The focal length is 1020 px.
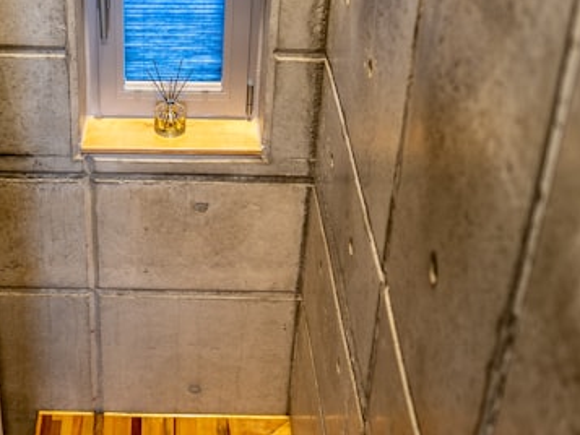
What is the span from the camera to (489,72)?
1.75 meters

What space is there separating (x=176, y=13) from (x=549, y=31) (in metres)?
2.82

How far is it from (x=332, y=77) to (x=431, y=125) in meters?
1.62

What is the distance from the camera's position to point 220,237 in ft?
14.2

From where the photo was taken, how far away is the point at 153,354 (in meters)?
4.66

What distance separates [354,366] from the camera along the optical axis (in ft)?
10.1

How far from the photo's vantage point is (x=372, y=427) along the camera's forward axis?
279cm

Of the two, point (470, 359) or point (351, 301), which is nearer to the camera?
point (470, 359)

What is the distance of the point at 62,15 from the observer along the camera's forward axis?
370cm

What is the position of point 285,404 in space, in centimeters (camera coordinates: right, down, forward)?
(-3, 88, 491)

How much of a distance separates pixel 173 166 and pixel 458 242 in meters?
2.35

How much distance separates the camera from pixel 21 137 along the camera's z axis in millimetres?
3949

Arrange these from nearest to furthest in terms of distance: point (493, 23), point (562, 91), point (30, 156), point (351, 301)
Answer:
point (562, 91), point (493, 23), point (351, 301), point (30, 156)

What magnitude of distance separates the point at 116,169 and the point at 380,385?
183 centimetres

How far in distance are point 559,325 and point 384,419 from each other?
121 centimetres

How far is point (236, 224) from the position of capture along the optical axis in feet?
14.1

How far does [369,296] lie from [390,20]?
748 mm

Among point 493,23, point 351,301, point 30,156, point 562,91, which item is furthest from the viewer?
point 30,156

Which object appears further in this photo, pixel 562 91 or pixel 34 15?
pixel 34 15

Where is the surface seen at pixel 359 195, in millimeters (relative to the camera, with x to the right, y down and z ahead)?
(198, -66, 3031)

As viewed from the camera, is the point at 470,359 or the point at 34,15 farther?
the point at 34,15

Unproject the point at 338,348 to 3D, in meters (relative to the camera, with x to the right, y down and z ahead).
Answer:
(0.15, 0.43, 3.43)

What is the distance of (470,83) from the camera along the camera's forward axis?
1.86 metres
